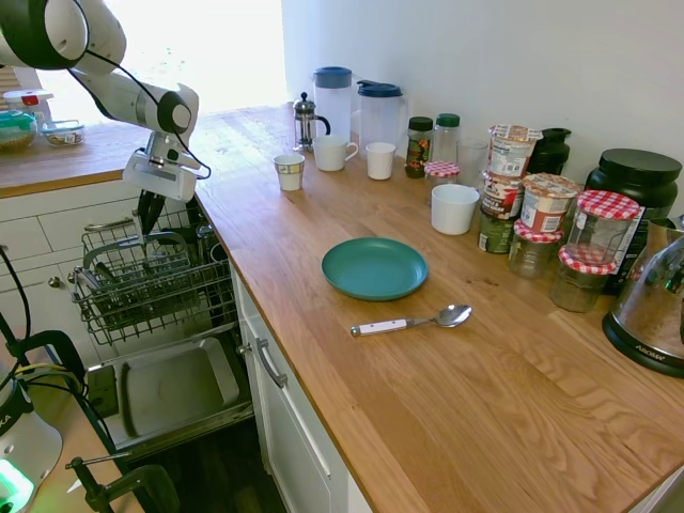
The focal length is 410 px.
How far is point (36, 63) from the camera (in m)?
0.484
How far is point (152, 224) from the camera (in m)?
0.976
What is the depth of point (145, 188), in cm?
96.6
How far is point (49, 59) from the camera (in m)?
0.478
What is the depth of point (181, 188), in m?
0.916
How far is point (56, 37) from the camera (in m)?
0.468
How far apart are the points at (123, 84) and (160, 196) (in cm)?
24.0
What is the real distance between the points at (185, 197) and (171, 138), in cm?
13.6
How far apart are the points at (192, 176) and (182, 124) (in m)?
0.114
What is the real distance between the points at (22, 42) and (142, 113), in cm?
39.2
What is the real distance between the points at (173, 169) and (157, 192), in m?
0.075
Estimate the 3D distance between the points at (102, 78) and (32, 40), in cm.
38.7
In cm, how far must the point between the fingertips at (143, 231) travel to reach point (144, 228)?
2.0
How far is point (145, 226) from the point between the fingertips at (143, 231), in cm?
2.4
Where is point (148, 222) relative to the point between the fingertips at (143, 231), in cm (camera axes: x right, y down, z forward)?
1.8, -1.9, -1.6
